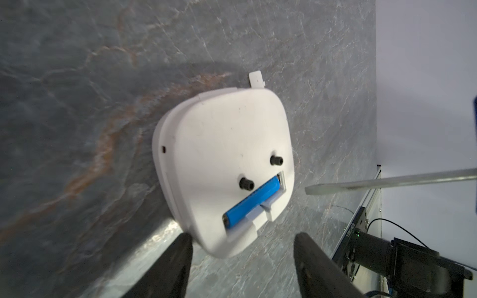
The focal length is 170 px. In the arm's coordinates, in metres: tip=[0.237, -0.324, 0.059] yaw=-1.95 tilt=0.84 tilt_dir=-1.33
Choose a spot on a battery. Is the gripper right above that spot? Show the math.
Battery: at (252, 203)
Spot straight below the gripper: (233, 237)
Error right in the picture ~ 0.015 m
Error up in the picture ~ 0.016 m
Picture right, in the arm's axes = (cos(yaw), sin(yaw)) = (cos(-1.95), sin(-1.95)) = (-0.370, -0.929)
Picture up, in the arm's axes = (-sin(yaw), cos(yaw)) = (0.929, -0.370)
Move = error right * picture right + error up * picture up = 0.015 * (-0.370, -0.929) + 0.016 * (0.929, -0.370) = (0.009, -0.020) m
New position = tip + move = (0.237, -0.324) + (0.009, -0.020) = (0.246, -0.344) m
Length of the move = sqrt(0.009**2 + (-0.020)**2) = 0.022 m
Lined up (within 0.02 m)? 0.022 >= 0.02, so no
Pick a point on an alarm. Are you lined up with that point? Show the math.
Alarm: at (227, 144)
Spot straight below the gripper: (233, 237)
Error right in the picture ~ -0.006 m
Error up in the picture ~ 0.053 m
Picture right, in the arm's axes = (cos(yaw), sin(yaw)) = (cos(-1.95), sin(-1.95)) = (-0.370, -0.929)
Picture up, in the arm's axes = (-sin(yaw), cos(yaw)) = (0.929, -0.370)
Move = error right * picture right + error up * picture up = -0.006 * (-0.370, -0.929) + 0.053 * (0.929, -0.370) = (0.051, -0.014) m
New position = tip + move = (0.237, -0.324) + (0.051, -0.014) = (0.288, -0.338) m
Length of the move = sqrt(0.051**2 + (-0.014)**2) = 0.053 m
Lined up (within 0.02 m)? 0.053 >= 0.02, so no
